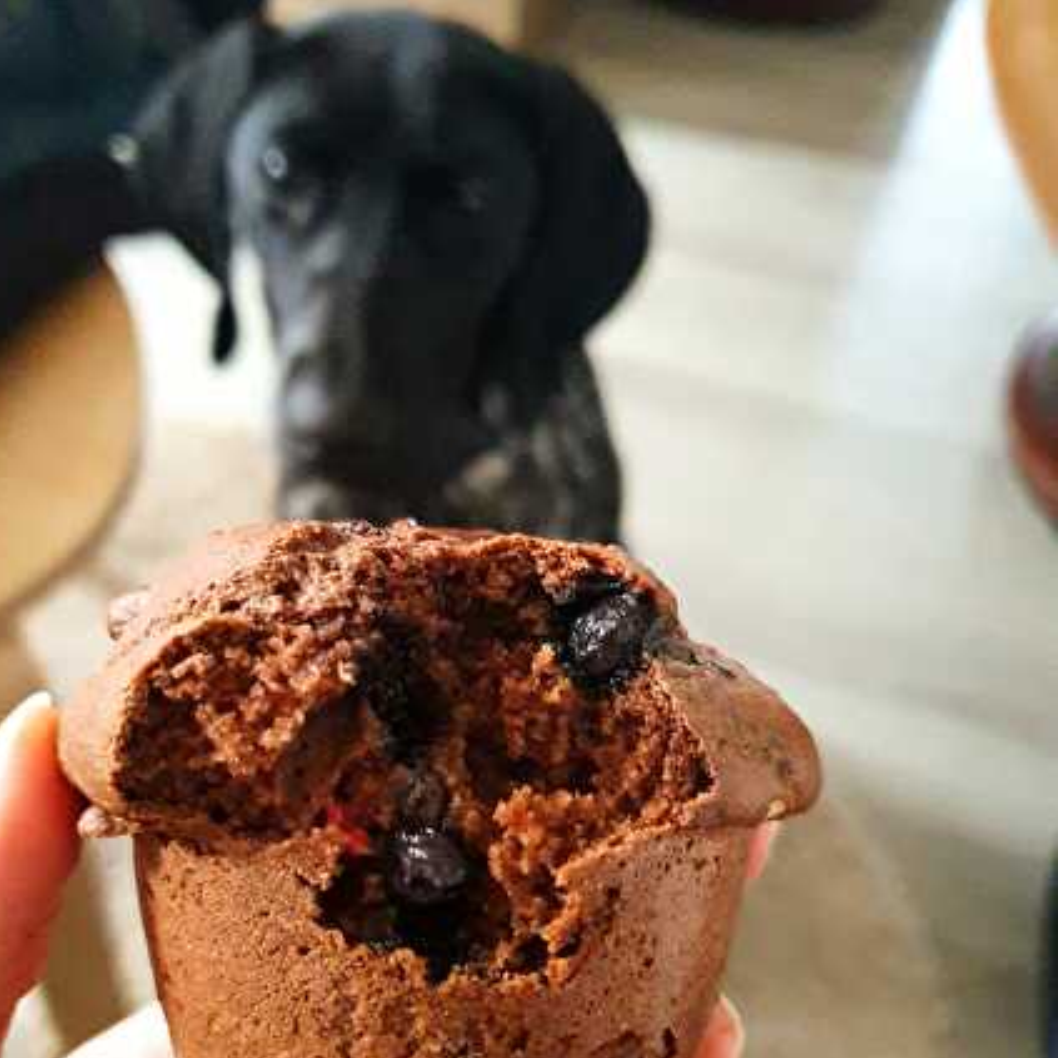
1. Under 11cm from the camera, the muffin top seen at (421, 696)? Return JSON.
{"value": false}
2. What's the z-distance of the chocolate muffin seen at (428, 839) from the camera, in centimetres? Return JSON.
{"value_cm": 21.0}
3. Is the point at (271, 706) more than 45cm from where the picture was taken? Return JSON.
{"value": false}
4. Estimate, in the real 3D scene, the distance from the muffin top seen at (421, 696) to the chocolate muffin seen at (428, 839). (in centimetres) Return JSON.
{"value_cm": 1.7}
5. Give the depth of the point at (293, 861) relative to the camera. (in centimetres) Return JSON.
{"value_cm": 21.1}
